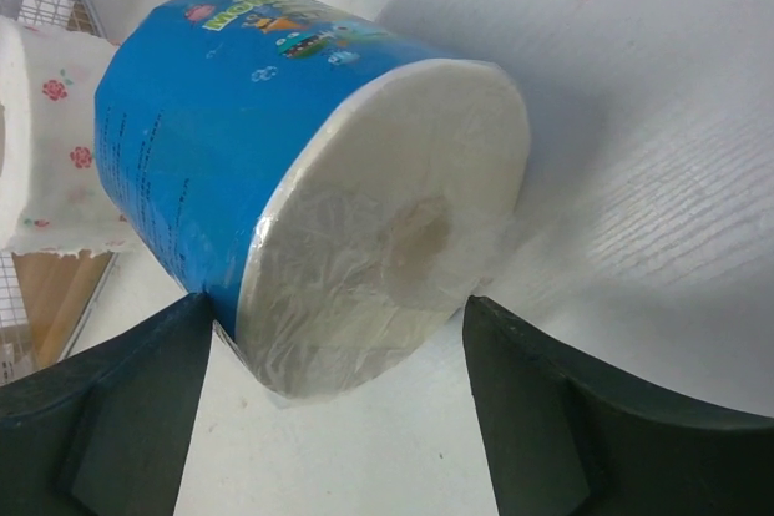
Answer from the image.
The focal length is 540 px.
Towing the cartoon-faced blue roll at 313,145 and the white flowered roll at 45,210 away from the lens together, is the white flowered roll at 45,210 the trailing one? no
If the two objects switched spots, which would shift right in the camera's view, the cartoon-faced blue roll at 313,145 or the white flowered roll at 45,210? the white flowered roll
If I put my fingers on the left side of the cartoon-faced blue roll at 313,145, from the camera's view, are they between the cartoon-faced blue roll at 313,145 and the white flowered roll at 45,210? yes
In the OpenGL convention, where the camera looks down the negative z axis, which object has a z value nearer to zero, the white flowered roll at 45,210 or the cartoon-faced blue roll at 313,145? the cartoon-faced blue roll
